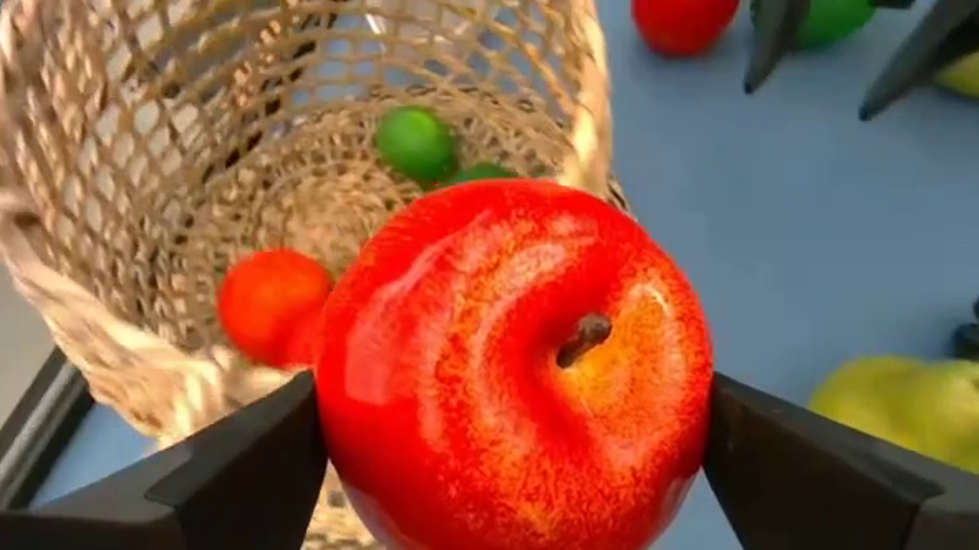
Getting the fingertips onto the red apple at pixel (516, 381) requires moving three millimetres to the left, fifteen millimetres up and twenty-two millimetres back.
